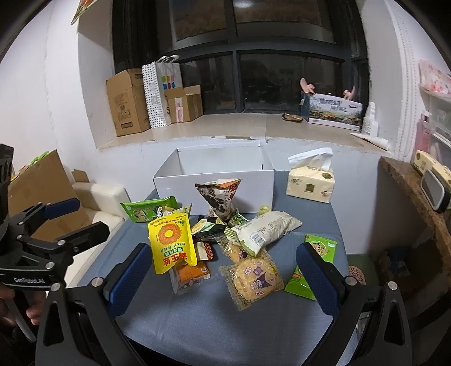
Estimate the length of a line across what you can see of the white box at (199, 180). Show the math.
Physical size ~ 28.2 cm
Endpoints: (155, 184), (274, 175)
Apparent size = sqrt((274 - 155)**2 + (184 - 175)**2) = 119 px
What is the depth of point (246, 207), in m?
0.430
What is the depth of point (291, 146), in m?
0.542
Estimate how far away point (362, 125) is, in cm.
63.2
